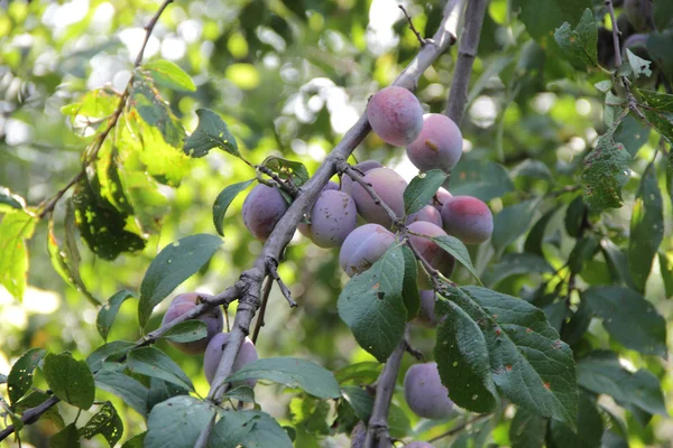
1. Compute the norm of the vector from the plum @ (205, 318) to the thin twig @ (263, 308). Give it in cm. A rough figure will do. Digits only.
4
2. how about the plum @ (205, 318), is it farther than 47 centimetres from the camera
Yes
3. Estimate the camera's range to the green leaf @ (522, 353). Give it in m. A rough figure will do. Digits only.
0.60
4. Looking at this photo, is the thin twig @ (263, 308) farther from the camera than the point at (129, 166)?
No
